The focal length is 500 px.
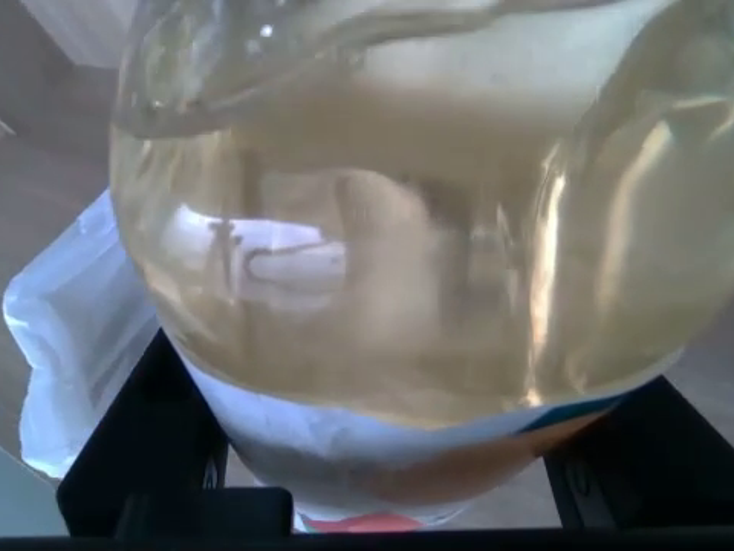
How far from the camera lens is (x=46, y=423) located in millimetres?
368

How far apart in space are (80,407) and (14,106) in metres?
0.500

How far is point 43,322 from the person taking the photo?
42.2 centimetres

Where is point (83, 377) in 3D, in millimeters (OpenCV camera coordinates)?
(-256, 92, 430)

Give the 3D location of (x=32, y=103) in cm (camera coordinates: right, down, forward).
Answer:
(-48.0, -24.8, 67.4)

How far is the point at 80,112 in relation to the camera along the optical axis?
70.8cm

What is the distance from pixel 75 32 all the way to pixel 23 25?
71mm

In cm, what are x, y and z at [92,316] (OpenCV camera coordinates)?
(-26.4, 3.9, 45.8)

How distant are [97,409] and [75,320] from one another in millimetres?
92

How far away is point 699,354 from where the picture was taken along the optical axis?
1.252ft

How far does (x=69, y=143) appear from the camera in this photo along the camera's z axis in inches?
26.48

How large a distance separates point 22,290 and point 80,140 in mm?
346

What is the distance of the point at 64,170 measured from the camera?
64.0cm

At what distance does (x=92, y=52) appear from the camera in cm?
66.6

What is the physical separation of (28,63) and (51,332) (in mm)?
458

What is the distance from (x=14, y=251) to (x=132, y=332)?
0.247m

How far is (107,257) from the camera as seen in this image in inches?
18.07

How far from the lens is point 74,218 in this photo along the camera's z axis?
0.579m
